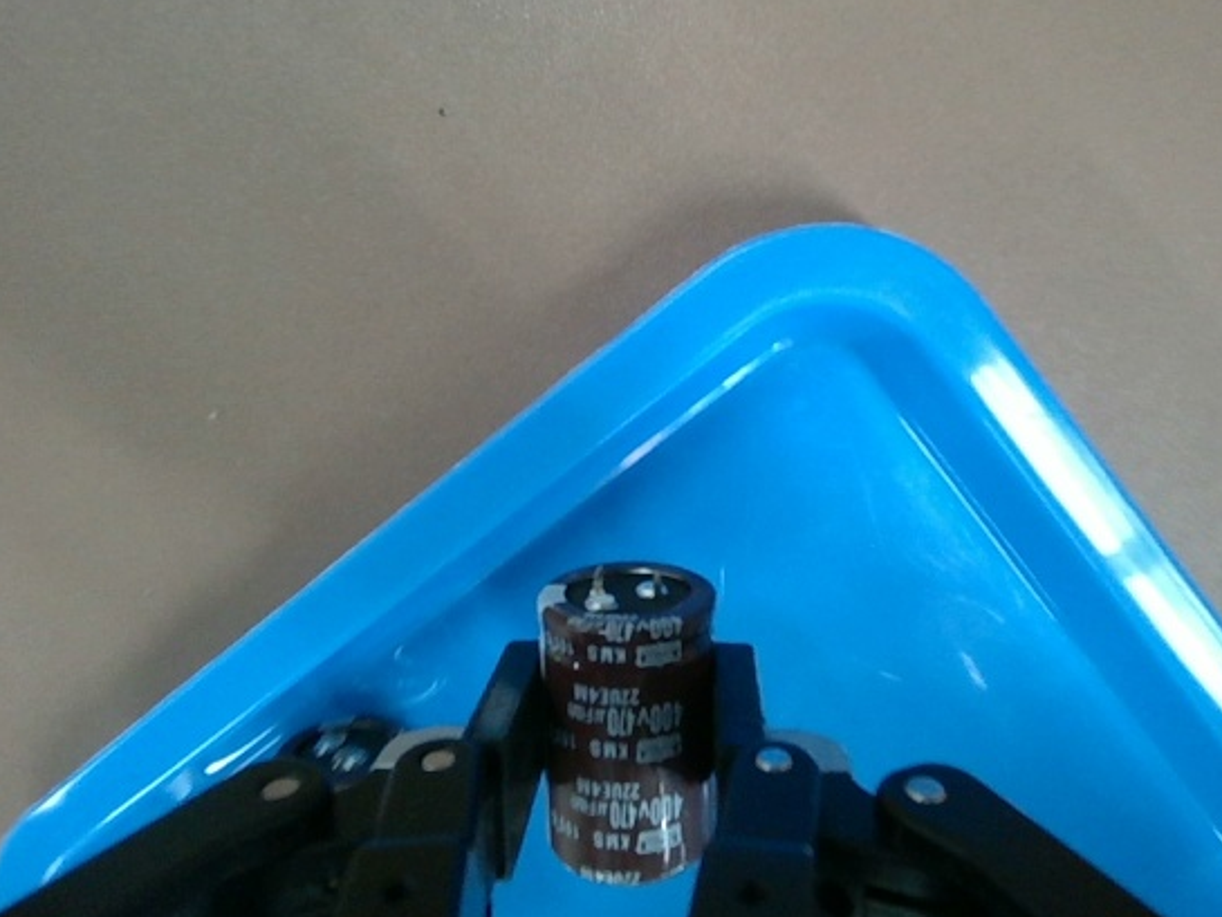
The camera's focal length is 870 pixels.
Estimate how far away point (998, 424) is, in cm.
15.9
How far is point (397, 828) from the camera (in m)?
0.099
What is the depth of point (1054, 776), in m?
0.200
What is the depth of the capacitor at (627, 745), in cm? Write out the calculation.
Real size: about 4.9 cm
Edge pixels: (627, 563), (627, 882)
Size in pixels = 882 - 563 = 319 px
Distance = focal length * real size / size in pixels = 870 * 4.9 / 319 = 13.4 cm
